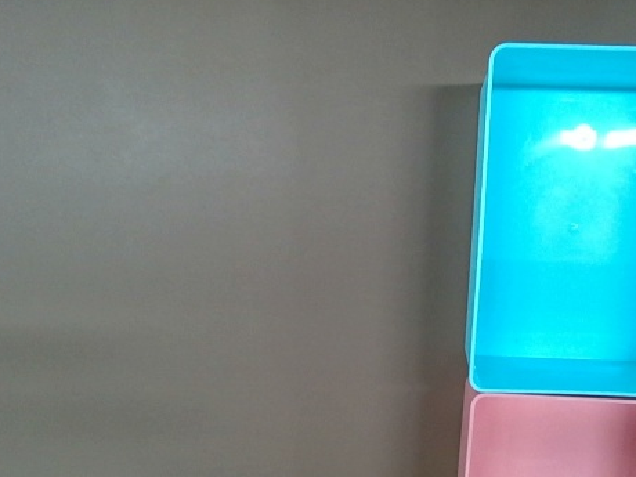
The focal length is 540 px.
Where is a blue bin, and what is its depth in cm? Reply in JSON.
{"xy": [615, 148], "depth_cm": 57.4}
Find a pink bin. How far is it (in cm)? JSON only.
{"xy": [604, 473], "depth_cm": 63.6}
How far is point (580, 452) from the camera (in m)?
0.633
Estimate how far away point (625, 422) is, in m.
0.624
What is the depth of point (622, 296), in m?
0.602
